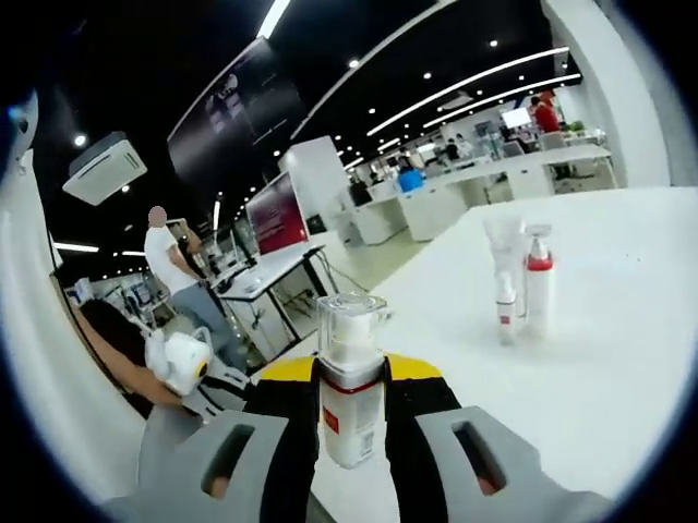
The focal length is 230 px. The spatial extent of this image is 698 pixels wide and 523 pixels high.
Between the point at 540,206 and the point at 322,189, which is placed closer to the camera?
the point at 540,206

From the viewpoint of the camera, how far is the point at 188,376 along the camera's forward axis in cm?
17.7

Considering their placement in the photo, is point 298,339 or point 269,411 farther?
point 298,339

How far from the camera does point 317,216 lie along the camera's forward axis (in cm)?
460.1

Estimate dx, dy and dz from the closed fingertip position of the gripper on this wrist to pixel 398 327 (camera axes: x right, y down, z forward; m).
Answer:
(0.085, 0.087, 0.319)

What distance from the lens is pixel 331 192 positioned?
4442mm

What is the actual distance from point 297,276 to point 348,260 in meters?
0.525

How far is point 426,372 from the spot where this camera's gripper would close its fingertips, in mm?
48

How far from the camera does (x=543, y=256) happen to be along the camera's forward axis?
0.209 meters

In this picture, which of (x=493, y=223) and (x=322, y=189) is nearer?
(x=493, y=223)

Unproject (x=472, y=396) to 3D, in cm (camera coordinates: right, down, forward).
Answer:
(15.6, 17.8, 22.6)

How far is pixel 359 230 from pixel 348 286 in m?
1.992

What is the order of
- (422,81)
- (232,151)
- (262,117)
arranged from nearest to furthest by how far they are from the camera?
1. (262,117)
2. (232,151)
3. (422,81)

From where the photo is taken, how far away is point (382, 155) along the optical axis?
512.4cm

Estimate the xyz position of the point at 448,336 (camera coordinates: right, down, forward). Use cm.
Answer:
(16.9, 13.6, 35.6)

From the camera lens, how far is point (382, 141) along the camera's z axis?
5.114 m

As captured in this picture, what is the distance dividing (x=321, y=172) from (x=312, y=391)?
184.48 inches

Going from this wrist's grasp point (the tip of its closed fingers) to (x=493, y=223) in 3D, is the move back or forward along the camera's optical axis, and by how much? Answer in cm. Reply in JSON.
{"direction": "forward", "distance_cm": 13.0}

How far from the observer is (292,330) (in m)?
1.674

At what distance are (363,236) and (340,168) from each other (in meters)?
1.627

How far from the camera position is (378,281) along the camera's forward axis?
99.21 inches

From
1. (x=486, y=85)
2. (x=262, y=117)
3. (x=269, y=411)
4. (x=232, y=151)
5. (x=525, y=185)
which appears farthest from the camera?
(x=486, y=85)

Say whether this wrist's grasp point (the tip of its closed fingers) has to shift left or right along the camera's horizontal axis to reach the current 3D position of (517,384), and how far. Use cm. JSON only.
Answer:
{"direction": "right", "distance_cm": 20.0}

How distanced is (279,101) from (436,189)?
2420mm

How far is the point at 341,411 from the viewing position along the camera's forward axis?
3.81 inches

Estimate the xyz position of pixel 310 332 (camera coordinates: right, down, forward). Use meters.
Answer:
(-0.364, 0.680, 1.971)

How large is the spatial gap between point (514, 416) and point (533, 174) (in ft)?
7.237
